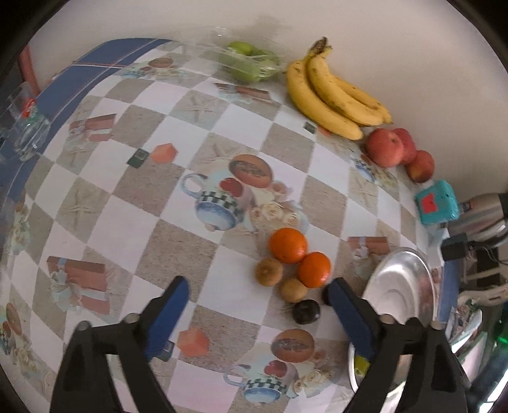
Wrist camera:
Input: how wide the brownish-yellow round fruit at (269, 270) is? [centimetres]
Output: The brownish-yellow round fruit at (269, 270): about 2.3 centimetres.
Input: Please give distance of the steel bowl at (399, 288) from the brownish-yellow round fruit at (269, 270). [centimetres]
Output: Just about 23.4 centimetres.
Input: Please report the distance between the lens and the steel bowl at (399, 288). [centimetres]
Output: Depth: 23.6 centimetres.
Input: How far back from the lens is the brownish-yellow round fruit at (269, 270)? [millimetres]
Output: Close to 169 millimetres.
